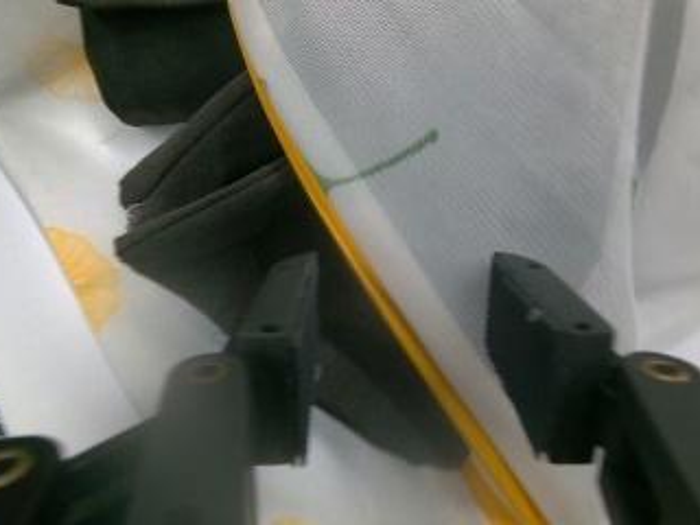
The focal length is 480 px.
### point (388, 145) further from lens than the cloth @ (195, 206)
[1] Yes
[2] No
[2]

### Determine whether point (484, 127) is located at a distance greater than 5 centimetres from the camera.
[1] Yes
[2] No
[1]

